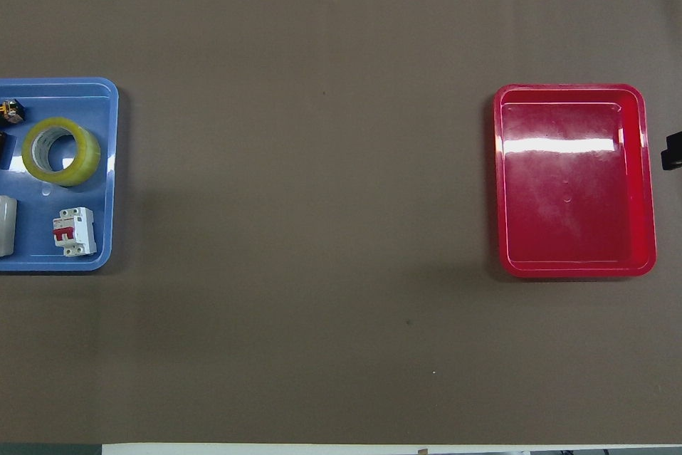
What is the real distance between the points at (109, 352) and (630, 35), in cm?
107.4
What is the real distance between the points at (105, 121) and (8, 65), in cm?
21.2
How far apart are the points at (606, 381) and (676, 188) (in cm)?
35.7
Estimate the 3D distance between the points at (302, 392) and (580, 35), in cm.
80.3
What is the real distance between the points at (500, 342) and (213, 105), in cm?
65.1
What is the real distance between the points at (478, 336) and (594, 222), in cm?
28.3
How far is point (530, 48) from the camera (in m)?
0.887
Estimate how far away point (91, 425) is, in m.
0.809
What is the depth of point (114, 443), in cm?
80.8
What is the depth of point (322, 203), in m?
0.852
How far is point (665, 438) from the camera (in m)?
0.811
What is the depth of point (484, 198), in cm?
85.1
